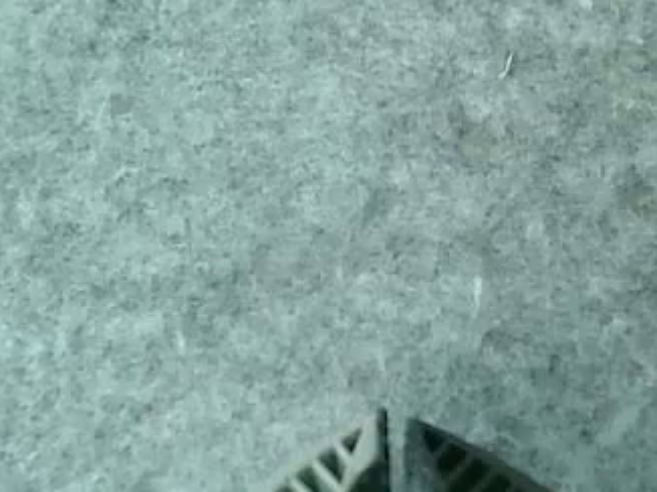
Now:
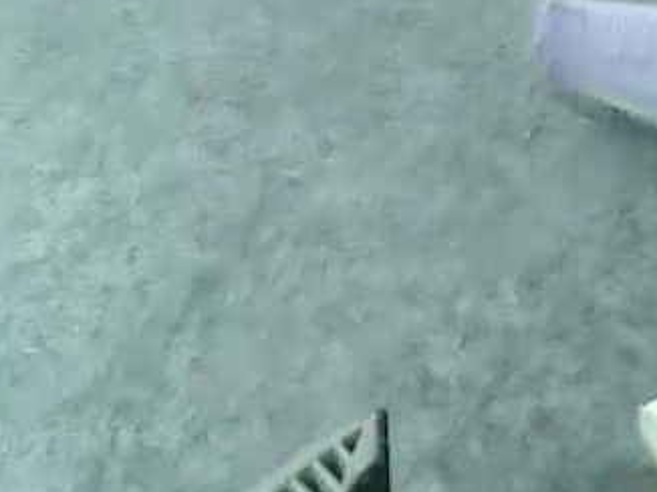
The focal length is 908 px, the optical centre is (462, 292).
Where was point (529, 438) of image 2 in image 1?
[612, 217]
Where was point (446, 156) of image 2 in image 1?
out of view
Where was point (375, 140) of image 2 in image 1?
out of view
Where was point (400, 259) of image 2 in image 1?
out of view
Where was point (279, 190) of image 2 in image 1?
out of view
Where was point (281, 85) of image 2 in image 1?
out of view
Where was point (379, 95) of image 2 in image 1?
out of view
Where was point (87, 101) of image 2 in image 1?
out of view
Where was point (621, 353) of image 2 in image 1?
out of view
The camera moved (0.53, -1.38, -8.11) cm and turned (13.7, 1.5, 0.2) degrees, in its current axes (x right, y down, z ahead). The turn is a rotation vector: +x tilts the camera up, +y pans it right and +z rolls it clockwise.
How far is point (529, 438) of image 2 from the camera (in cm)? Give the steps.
Match in image 1: (612, 217)
Lens distortion: small
Corrected for the turn = (612, 217) rotated by (-13.7, -1.5, -0.2) degrees = (589, 435)
Shift in x = 589 - 529 = 60 px
Pixels from centre = 589 - 462 = 127 px
Depth = (focal length * move right - pixels from centre * move ahead) / shift = (908 * 0.53 - 127 * (-8.11)) / 60 = (481.24 - (-1029.97)) / 60 = 1511.21 / 60 = 25.2 cm
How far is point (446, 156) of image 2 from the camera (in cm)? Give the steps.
Match in image 1: out of view, so can't triangulate
Depth: about 29.7 cm
